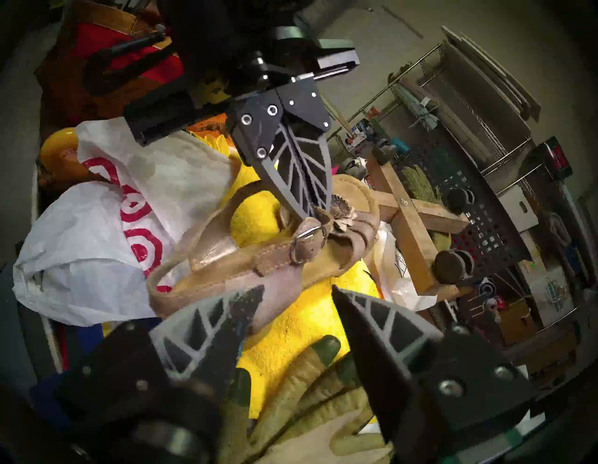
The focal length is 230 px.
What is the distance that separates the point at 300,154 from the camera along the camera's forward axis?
5.29 inches

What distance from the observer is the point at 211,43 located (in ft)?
0.292

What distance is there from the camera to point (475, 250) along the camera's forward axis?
23.64 inches

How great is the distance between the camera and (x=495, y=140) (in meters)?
1.621

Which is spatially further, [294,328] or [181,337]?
[294,328]

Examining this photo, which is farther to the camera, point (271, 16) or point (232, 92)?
point (232, 92)

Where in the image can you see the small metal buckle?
(307, 233)

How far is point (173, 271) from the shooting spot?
0.533 feet

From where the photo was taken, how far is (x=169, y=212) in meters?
0.172

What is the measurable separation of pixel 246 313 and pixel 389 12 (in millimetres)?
3810

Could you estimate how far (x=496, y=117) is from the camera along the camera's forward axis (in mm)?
1608

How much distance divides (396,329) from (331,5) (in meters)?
4.082

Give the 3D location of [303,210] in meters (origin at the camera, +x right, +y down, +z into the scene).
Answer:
(0.005, -0.010, 0.144)

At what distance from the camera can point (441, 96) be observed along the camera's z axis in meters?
1.946

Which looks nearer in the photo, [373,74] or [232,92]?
[232,92]

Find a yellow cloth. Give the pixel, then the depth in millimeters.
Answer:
[307, 324], 199 millimeters

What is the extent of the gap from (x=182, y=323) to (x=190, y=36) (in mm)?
123

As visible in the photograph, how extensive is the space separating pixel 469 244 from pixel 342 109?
2.665 m

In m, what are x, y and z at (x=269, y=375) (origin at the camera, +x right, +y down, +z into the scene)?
(-0.021, 0.119, 0.171)
